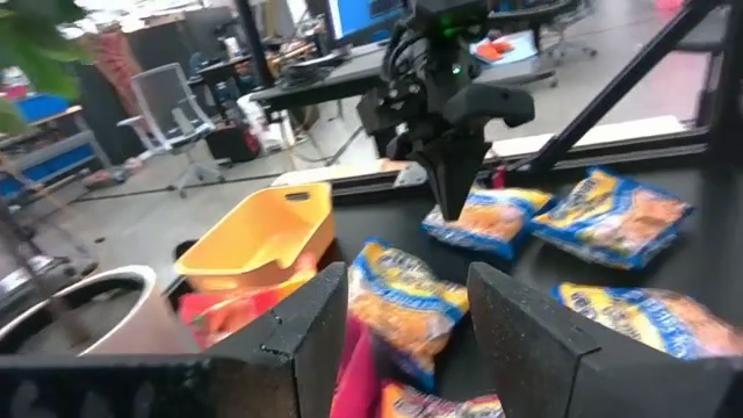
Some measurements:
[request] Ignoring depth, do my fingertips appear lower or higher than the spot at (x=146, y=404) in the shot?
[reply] The fingertips are higher in the shot.
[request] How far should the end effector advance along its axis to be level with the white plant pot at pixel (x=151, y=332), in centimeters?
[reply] Moving straight along its axis, the tool tip reaches the level of the white plant pot at pixel (x=151, y=332) after 14.5 centimeters.
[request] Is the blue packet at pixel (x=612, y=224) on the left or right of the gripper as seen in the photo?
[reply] Relative to the gripper, the blue packet at pixel (x=612, y=224) is on the right.
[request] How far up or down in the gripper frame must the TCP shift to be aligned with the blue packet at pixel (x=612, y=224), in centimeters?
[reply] The gripper's vertical error to the blue packet at pixel (x=612, y=224), expressed in its own frame, is 8.4 centimeters down.
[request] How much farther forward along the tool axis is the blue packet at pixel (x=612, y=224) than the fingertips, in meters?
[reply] For the fingertips to be even with the blue packet at pixel (x=612, y=224), the arm must advance 0.253 meters.
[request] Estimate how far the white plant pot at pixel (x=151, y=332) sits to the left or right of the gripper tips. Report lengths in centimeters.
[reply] The lateral move that lines the hand up with the white plant pot at pixel (x=151, y=332) is 18.6 centimeters to the left.
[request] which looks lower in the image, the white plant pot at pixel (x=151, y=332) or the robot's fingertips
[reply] The white plant pot at pixel (x=151, y=332) is lower in the image.
